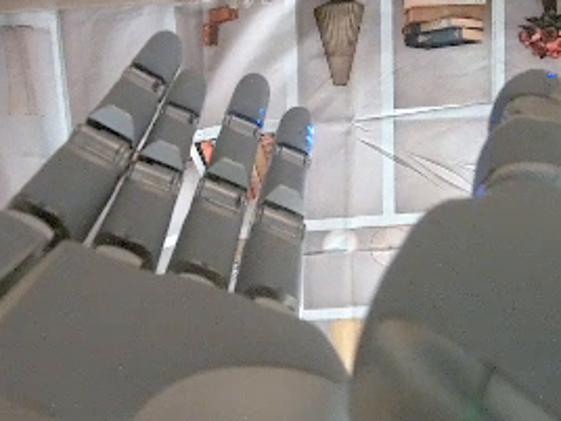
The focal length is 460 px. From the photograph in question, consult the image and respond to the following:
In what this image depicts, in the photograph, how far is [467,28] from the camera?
731 millimetres

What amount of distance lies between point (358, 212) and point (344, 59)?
0.226 metres

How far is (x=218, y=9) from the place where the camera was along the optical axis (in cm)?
68.9

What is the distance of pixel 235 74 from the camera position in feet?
2.333

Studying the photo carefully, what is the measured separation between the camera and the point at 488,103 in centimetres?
75.6

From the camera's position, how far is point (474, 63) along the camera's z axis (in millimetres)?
744

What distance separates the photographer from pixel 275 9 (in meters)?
0.698

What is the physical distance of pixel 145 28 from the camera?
683 mm

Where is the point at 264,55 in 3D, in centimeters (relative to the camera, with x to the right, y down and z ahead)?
(-2.7, -22.4, 71.0)

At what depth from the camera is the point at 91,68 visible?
0.686m

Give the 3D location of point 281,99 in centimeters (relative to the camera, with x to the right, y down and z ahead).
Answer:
(-0.2, -16.3, 72.7)

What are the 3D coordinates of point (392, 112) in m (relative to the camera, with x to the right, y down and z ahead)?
(0.172, -0.146, 0.746)

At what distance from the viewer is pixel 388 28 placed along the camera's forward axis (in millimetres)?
721
